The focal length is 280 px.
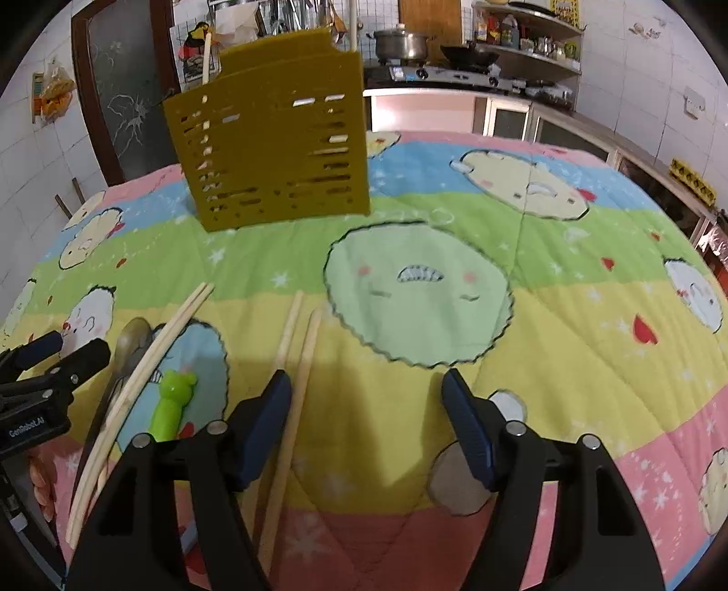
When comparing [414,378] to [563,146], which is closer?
[414,378]

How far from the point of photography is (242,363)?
5.21 inches

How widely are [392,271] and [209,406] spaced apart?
0.417ft

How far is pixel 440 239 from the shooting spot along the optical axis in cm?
18.6

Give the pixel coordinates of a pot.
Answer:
[401, 43]

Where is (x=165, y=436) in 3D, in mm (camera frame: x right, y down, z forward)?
(-96, 66, 97)

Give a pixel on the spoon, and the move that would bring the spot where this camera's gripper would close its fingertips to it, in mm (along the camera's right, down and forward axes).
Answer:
[129, 345], offset (-162, -4, 10)

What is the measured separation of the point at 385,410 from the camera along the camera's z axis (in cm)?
11.5

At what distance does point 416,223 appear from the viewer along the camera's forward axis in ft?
0.652

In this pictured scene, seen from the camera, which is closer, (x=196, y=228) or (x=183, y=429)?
(x=183, y=429)

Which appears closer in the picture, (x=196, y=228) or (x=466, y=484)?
(x=466, y=484)

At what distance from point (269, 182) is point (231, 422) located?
0.176 meters

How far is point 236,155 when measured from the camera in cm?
17.5

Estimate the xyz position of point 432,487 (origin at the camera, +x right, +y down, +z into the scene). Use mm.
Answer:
(27, 76, 91)

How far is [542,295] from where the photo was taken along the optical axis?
14.8 centimetres

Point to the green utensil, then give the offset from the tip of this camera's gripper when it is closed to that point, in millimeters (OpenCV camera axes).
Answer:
(173, 404), offset (-98, 17, -20)

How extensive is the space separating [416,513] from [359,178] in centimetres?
20.9

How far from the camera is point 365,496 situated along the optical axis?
0.091 meters

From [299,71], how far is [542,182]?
0.258 m

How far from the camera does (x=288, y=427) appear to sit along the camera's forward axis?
0.361 ft
